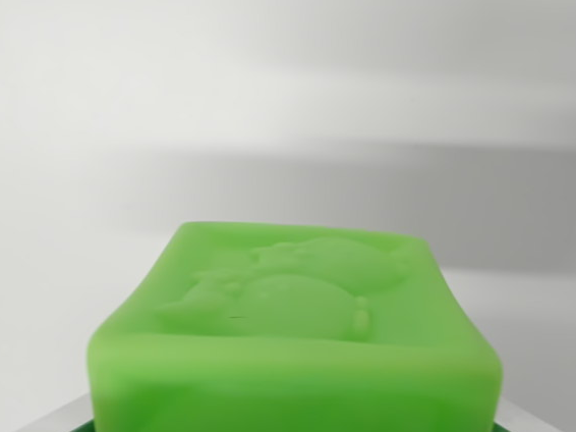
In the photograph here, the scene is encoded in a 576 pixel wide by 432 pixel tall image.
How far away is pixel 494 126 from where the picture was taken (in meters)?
0.215

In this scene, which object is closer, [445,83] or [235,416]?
[235,416]

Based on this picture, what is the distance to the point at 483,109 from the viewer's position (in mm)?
213

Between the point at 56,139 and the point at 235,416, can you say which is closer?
the point at 235,416

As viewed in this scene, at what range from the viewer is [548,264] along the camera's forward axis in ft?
0.749

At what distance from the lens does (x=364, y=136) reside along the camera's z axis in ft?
0.712

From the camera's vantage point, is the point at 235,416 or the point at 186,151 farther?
the point at 186,151

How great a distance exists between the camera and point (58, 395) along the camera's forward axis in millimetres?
256

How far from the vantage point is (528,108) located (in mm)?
212

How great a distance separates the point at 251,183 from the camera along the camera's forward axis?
22.4cm

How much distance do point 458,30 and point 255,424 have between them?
0.601 feet

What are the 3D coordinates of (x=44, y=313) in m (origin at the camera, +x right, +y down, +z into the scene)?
(-0.113, 0.045, 0.245)

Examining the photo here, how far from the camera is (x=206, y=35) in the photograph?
20.9cm

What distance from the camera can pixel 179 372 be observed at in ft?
0.232

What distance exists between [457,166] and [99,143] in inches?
5.99

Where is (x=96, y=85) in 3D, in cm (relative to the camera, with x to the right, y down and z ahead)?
(-7.8, -5.3, 21.5)

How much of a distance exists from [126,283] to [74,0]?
0.120 metres

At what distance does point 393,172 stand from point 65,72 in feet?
0.461

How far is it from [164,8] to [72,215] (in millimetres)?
97

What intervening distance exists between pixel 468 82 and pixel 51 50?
16.8 cm

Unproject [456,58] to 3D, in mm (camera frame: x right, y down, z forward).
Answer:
(68, -63, 208)
